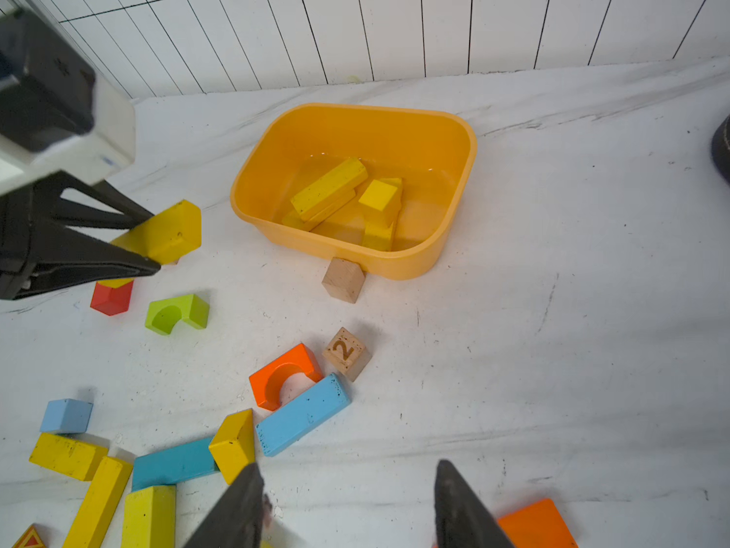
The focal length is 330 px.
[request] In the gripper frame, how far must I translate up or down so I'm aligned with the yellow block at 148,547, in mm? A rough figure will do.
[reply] 207 millimeters down in the wrist view.
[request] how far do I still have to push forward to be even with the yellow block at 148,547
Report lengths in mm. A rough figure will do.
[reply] The yellow block at 148,547 is 90 millimeters ahead.
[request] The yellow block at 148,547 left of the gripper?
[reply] yes
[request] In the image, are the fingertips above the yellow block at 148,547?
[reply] Yes.
